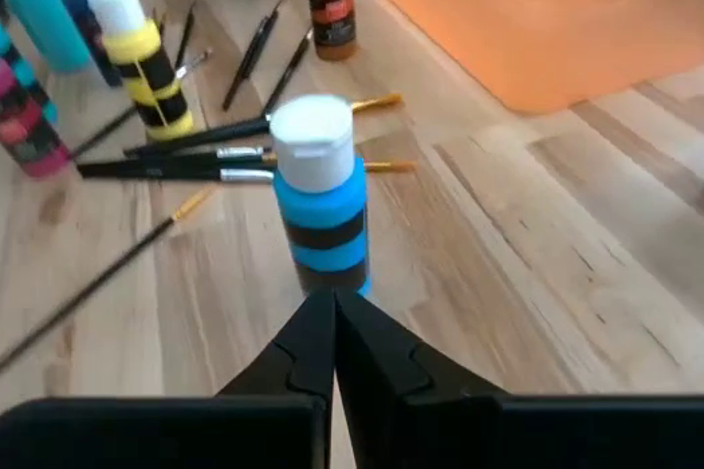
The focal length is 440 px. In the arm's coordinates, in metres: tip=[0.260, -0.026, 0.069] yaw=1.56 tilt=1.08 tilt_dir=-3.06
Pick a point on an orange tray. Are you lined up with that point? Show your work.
Orange tray: pixel (558, 44)
Spot straight below the gripper: (360, 415)
Error right in the image ≈ 0.120 m
Error up in the image ≈ 0.160 m
Image right, in the arm's axes = (cos(yaw), sin(yaw)) = (cos(1.56), sin(1.56)) = (0.011, 1.000)
Image up, in the arm's axes = (-sin(yaw), cos(yaw)) = (-1.000, 0.011)
Move = error right · image right + error up · image up = 0.120 · (0.011, 1.000) + 0.160 · (-1.000, 0.011) = (-0.159, 0.122) m
Target = tip + move = (0.260, -0.026) + (-0.159, 0.122) = (0.101, 0.096) m
Distance to move = √((-0.159)² + 0.122²) = 0.200 m
Lined up (within 0.02 m)? 0.200 ≥ 0.02, so no
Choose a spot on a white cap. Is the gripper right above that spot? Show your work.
White cap: pixel (313, 121)
Spot straight below the gripper: (360, 415)
Error right in the image ≈ -0.004 m
Error up in the image ≈ 0.057 m
Image right, in the arm's axes = (cos(yaw), sin(yaw)) = (cos(1.56), sin(1.56)) = (0.011, 1.000)
Image up, in the arm's axes = (-sin(yaw), cos(yaw)) = (-1.000, 0.011)
Move = error right · image right + error up · image up = -0.004 · (0.011, 1.000) + 0.057 · (-1.000, 0.011) = (-0.057, -0.003) m
Target = tip + move = (0.260, -0.026) + (-0.057, -0.003) = (0.203, -0.029) m
Distance to move = √((-0.057)² + (-0.003)²) = 0.057 m
Lined up (within 0.02 m)? 0.057 ≥ 0.02, so no
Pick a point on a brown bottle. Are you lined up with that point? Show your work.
Brown bottle: pixel (329, 46)
Spot straight below the gripper: (360, 415)
Error right in the image ≈ 0.001 m
Error up in the image ≈ 0.268 m
Image right, in the arm's axes = (cos(yaw), sin(yaw)) = (cos(1.56), sin(1.56)) = (0.011, 1.000)
Image up, in the arm's axes = (-sin(yaw), cos(yaw)) = (-1.000, 0.011)
Move = error right · image right + error up · image up = 0.001 · (0.011, 1.000) + 0.268 · (-1.000, 0.011) = (-0.268, 0.004) m
Target = tip + move = (0.260, -0.026) + (-0.268, 0.004) = (-0.008, -0.022) m
Distance to move = √((-0.268)² + 0.004²) = 0.268 m
Lined up (within 0.02 m)? 0.268 ≥ 0.02, so no
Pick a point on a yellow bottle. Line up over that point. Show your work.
Yellow bottle: pixel (132, 35)
Spot straight below the gripper: (360, 415)
Error right in the image ≈ -0.111 m
Error up in the image ≈ 0.193 m
Image right, in the arm's axes = (cos(yaw), sin(yaw)) = (cos(1.56), sin(1.56)) = (0.011, 1.000)
Image up, in the arm's axes = (-sin(yaw), cos(yaw)) = (-1.000, 0.011)
Move = error right · image right + error up · image up = -0.111 · (0.011, 1.000) + 0.193 · (-1.000, 0.011) = (-0.194, -0.109) m
Target = tip + move = (0.260, -0.026) + (-0.194, -0.109) = (0.066, -0.135) m
Distance to move = √((-0.194)² + (-0.109)²) = 0.223 m
Lined up before the move (within 0.02 m)? 0.223 ≥ 0.02, so no
